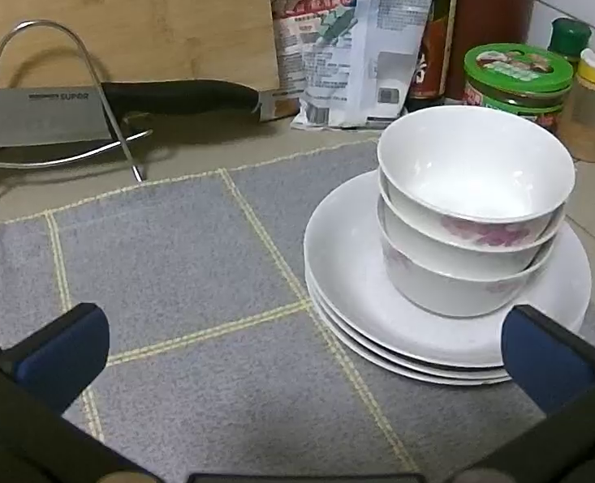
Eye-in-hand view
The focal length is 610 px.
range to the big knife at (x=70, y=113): 0.435 meters
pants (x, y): not in frame
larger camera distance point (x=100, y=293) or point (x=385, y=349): point (x=100, y=293)
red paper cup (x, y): red paper cup not visible
